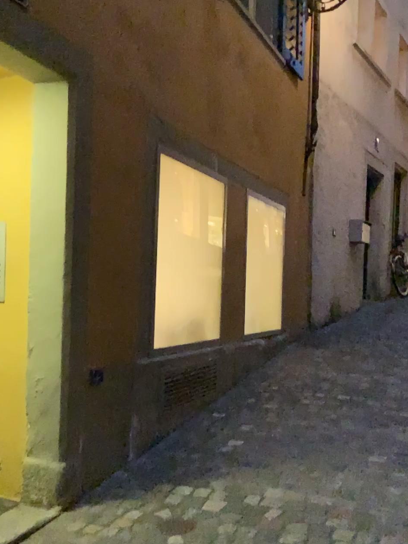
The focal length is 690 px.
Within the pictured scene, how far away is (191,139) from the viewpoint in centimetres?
447

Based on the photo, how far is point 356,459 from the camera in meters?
3.50

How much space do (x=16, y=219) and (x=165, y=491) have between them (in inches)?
58.4

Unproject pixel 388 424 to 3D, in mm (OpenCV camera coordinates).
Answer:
(1111, 912, 4074)

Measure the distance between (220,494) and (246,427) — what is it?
3.37 ft

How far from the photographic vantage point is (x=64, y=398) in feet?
10.3

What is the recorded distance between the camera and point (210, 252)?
16.1 ft

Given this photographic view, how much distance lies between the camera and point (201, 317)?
4.78 metres

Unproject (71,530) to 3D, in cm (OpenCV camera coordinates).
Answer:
(-56, 109, 283)

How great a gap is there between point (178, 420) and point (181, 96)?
2021 mm

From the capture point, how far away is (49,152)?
3220mm

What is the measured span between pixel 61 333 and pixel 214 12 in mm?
2749

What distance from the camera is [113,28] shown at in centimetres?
347

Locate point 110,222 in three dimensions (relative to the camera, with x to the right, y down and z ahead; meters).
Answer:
(-0.47, -0.24, 3.48)

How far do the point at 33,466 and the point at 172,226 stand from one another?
1.69 metres

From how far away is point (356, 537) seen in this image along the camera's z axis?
2643 millimetres

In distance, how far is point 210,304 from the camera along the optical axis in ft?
16.3
